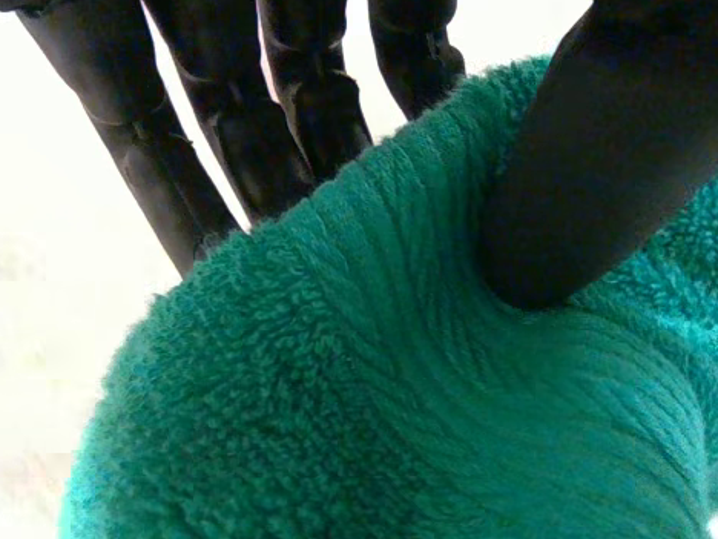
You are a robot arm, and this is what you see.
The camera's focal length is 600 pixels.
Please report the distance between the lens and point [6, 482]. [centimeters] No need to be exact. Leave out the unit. 59
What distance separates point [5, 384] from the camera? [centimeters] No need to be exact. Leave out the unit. 59
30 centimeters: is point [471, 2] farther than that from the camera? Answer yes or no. yes
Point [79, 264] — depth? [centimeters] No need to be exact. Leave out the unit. 60
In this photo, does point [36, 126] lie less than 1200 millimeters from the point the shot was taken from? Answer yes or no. yes
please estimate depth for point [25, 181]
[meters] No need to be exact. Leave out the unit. 0.58
